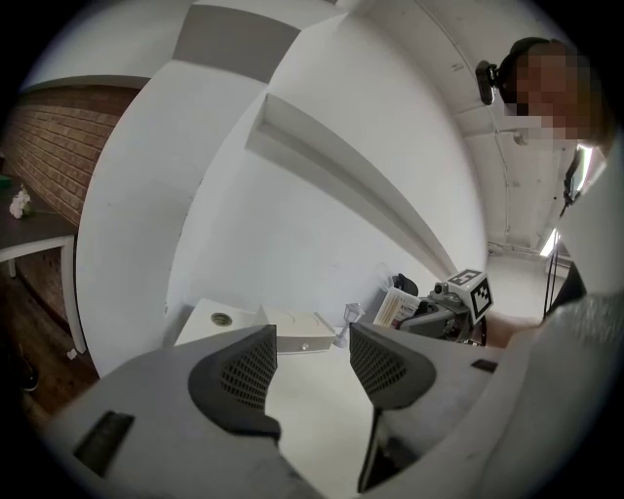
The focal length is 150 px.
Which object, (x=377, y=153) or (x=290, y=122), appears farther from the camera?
(x=377, y=153)

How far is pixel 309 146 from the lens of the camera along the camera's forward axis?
566mm

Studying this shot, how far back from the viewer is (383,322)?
0.201 m

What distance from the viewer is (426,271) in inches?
45.33

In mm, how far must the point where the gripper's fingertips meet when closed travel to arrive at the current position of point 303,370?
360

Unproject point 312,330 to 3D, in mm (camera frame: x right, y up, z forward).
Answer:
(-2, -262, 438)

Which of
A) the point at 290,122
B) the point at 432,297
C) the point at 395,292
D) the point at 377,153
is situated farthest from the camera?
the point at 377,153

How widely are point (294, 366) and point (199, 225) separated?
513 mm

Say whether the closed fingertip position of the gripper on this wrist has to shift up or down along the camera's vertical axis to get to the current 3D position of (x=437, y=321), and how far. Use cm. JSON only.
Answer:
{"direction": "down", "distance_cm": 4.8}

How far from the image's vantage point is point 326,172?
0.619m

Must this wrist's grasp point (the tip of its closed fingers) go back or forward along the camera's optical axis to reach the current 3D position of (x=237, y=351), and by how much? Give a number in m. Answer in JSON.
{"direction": "back", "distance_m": 0.043}

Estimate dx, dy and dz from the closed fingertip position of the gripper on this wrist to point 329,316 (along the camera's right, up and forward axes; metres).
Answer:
(0.080, -0.315, 0.658)

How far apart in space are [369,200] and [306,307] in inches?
25.52

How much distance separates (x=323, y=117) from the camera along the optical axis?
16.10 inches

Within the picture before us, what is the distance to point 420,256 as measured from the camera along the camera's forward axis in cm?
105.7

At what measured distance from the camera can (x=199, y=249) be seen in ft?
1.533

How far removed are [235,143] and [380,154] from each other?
0.559 m

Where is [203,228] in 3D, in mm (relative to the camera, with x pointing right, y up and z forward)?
(-390, 75, 449)

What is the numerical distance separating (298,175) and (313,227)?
0.230m

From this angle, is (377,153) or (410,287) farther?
(410,287)

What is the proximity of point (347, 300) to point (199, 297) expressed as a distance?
732 mm

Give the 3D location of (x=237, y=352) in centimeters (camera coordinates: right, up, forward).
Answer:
(-4.2, -5.7, 6.6)

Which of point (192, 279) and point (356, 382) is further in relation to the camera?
point (192, 279)

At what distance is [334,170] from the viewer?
2.077ft

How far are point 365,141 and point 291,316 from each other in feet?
2.354

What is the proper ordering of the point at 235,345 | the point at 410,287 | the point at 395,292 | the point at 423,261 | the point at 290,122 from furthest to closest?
1. the point at 423,261
2. the point at 410,287
3. the point at 290,122
4. the point at 395,292
5. the point at 235,345

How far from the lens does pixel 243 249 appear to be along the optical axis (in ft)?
1.774
